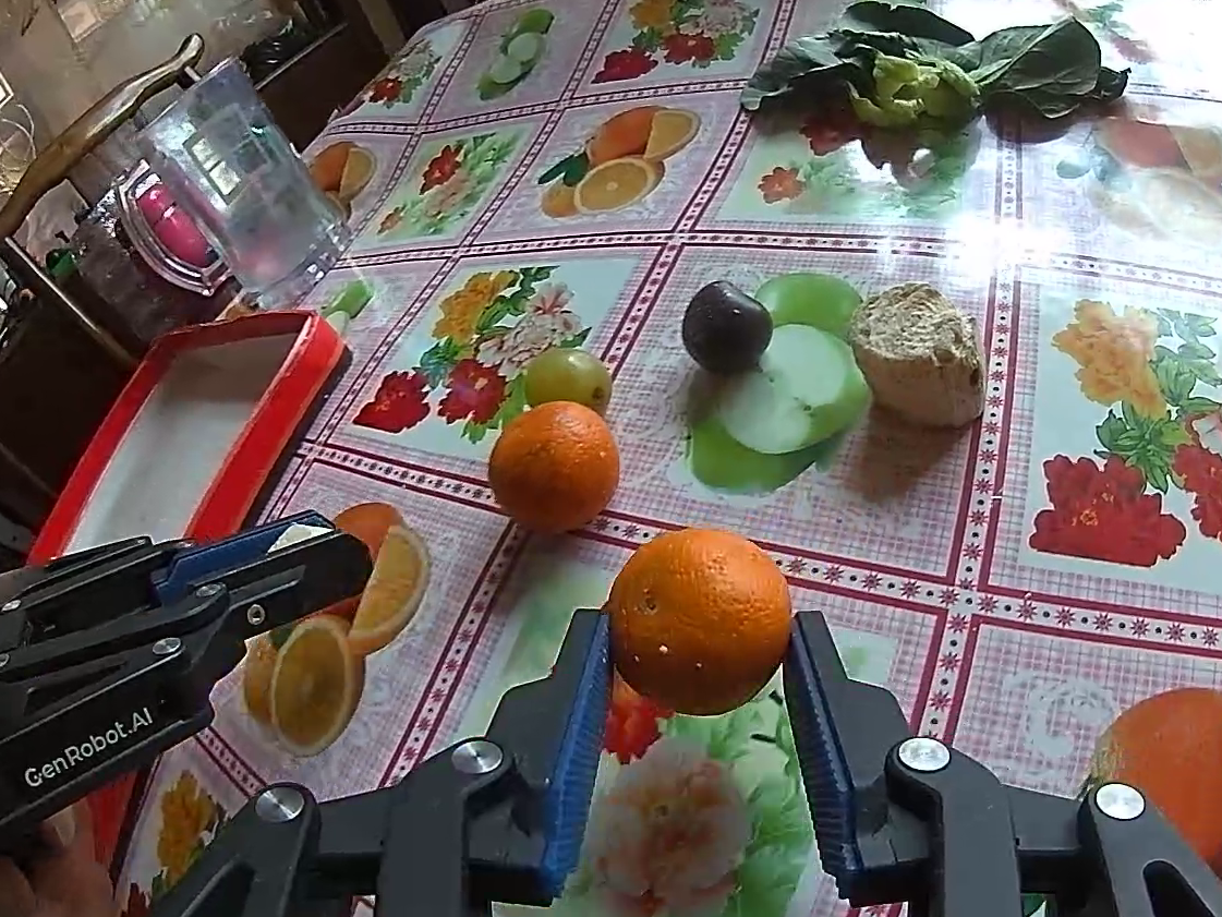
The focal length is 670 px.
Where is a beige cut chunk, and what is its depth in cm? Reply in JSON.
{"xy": [915, 348], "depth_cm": 15.8}
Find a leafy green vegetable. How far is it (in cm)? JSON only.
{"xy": [903, 67], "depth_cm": 22.8}
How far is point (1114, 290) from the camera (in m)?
0.180
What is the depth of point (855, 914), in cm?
11.0
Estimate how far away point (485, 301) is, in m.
0.272
